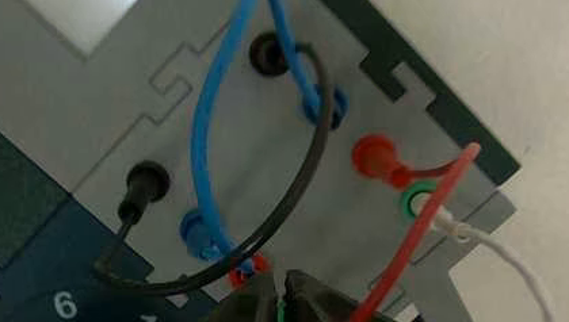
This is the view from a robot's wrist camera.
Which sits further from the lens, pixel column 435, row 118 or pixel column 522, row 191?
pixel column 522, row 191

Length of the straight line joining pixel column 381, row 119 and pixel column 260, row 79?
1.6 in

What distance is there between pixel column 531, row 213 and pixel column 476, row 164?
4.6 in

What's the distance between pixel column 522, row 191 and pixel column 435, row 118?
4.8 in

